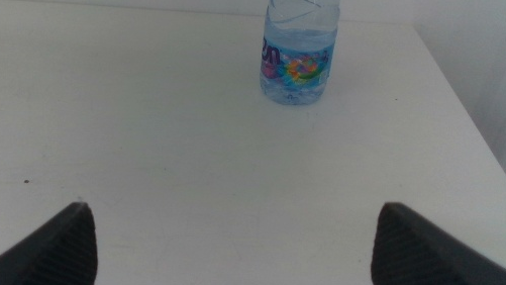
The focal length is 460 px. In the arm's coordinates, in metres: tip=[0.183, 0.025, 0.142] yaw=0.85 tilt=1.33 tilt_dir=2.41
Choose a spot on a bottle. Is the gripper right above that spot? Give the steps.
Bottle: at (302, 17)
Going straight down, the gripper lands: below the image
Offset right in the image ≈ 0.072 m
Offset up in the image ≈ 0.288 m
Image right, in the arm's axes = (cos(yaw), sin(yaw)) = (cos(0.85), sin(0.85)) = (0.660, 0.751)
Image up, in the arm's axes = (-sin(yaw), cos(yaw)) = (-0.751, 0.660)
Move = offset right * image right + offset up * image up = 0.072 * (0.660, 0.751) + 0.288 * (-0.751, 0.660) = (-0.169, 0.244) m
Target = tip + move = (0.183, 0.025) + (-0.169, 0.244) = (0.014, 0.269) m
Distance to move = sqrt((-0.169)^2 + 0.244^2) = 0.297 m
Lined up (within 0.02 m)? 0.297 >= 0.02, so no
